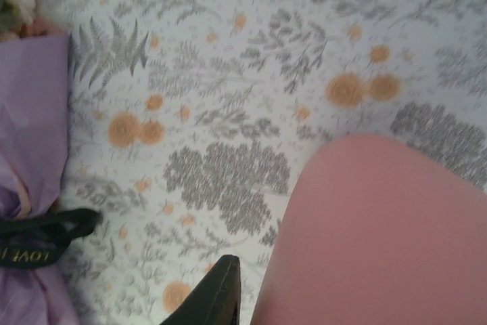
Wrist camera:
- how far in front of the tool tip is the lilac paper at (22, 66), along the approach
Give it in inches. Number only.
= 11
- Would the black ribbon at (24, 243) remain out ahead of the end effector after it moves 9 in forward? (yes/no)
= no
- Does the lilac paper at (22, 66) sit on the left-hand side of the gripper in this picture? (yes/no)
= yes
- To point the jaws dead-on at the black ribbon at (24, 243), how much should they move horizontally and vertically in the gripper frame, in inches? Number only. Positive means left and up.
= [+11, -6]
